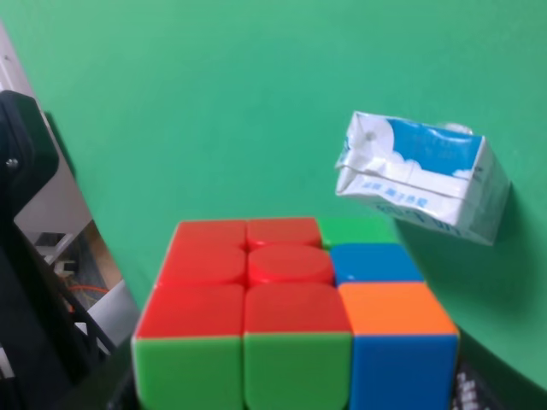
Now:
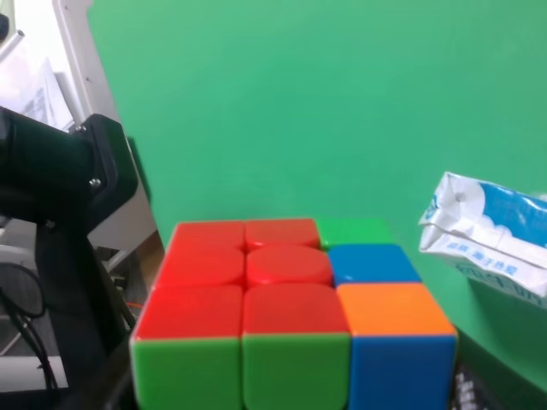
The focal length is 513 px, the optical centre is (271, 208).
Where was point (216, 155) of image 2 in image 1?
[139, 122]
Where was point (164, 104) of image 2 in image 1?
[79, 73]
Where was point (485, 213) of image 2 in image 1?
[394, 149]
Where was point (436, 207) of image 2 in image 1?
[348, 149]
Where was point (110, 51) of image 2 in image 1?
[17, 22]
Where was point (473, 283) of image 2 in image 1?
[400, 222]
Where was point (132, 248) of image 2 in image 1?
[78, 231]
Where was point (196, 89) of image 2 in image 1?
[110, 54]
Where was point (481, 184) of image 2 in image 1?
[389, 121]
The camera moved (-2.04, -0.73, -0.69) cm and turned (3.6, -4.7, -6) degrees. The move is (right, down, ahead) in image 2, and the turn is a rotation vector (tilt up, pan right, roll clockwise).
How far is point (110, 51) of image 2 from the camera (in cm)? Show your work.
Match in image 1: (17, 22)
Lens distortion: small
With the camera's turn undone = (17, 22) rotated by (-3.6, 4.7, 6) degrees = (90, 41)
Disparity in x = 90 - 110 = -20 px
Pixels from centre = 90 - 271 = -181 px
Depth = (focal length × move right - pixels from centre × move ahead) / disparity = (513 × (-2.04) - (-181) × (-0.69)) / (-20) = (-1046.52 - 124.89) / (-20) = -1171.41 / (-20) = 58.6 cm
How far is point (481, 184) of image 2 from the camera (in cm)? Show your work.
Match in image 1: (389, 121)
Lens distortion: small
With the camera's turn undone = (389, 121) rotated by (-3.6, 4.7, 6) degrees = (440, 167)
Disparity in x = 440 - 481 = -41 px
Pixels from centre = 440 - 271 = 169 px
Depth = (focal length × move right - pixels from centre × move ahead) / disparity = (513 × (-2.04) - 169 × (-0.69)) / (-41) = (-1046.52 - (-116.61)) / (-41) = -929.91 / (-41) = 22.7 cm
